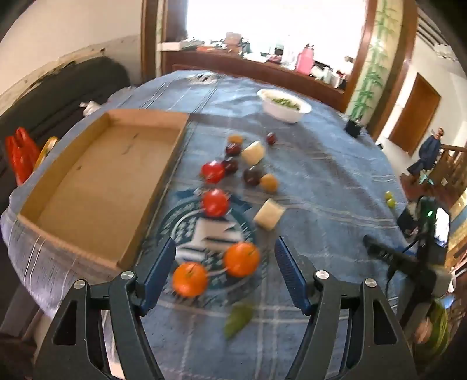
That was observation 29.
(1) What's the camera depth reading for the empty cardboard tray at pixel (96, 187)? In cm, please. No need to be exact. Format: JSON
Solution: {"answer_cm": 22}
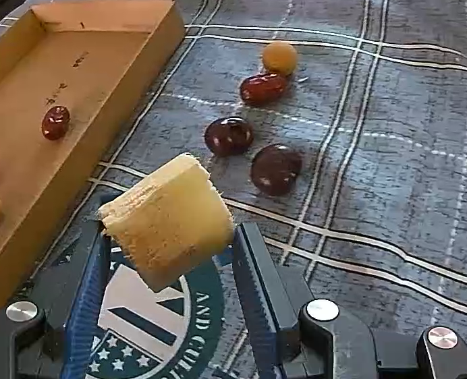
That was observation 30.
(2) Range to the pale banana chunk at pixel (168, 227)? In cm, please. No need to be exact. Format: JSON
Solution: {"answer_cm": 11}
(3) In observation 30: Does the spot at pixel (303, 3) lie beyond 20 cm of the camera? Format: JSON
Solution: {"answer": true}
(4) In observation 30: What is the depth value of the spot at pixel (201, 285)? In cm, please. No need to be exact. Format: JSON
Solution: {"answer_cm": 22}
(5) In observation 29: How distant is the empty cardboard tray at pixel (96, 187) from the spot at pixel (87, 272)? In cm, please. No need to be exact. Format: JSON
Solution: {"answer_cm": 13}
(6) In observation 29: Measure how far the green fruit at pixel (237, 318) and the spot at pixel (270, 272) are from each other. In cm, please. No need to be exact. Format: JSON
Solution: {"answer_cm": 7}
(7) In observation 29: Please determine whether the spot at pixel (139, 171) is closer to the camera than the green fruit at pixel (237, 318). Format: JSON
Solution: {"answer": false}
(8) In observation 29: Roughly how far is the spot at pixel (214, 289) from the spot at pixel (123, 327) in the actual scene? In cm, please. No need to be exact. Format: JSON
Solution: {"answer_cm": 14}
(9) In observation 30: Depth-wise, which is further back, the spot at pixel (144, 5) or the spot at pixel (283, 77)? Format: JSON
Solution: {"answer": "spot at pixel (144, 5)"}
